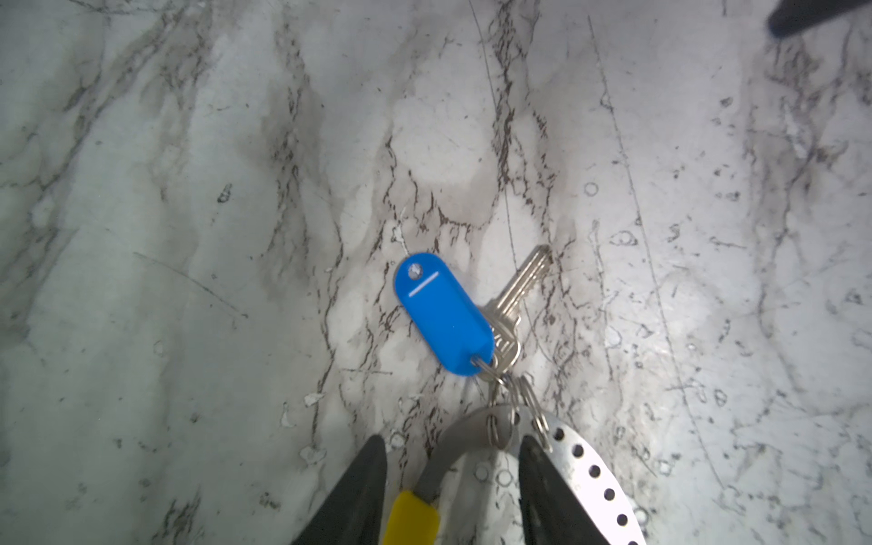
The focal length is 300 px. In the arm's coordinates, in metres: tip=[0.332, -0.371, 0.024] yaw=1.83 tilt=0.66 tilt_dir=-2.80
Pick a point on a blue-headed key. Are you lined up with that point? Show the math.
Blue-headed key: at (449, 320)
Going straight down, the gripper lands at: (449, 438)
Offset right in the image ≈ 0.001 m
Offset up in the image ≈ 0.040 m
Image right, in the arm's axes = (cos(yaw), sin(yaw)) = (cos(1.83), sin(1.83)) = (-0.256, 0.967)
Image up, in the arm's axes = (-sin(yaw), cos(yaw)) = (-0.967, -0.256)
Move = offset right × image right + offset up × image up = 0.001 × (-0.256, 0.967) + 0.040 × (-0.967, -0.256) = (-0.039, -0.009) m
New position = tip + move = (0.332, -0.371) + (-0.039, -0.009) = (0.293, -0.380) m
Distance to move = √((-0.039)² + (-0.009)²) = 0.040 m
Lined up (within 0.02 m)? 0.040 ≥ 0.02, so no
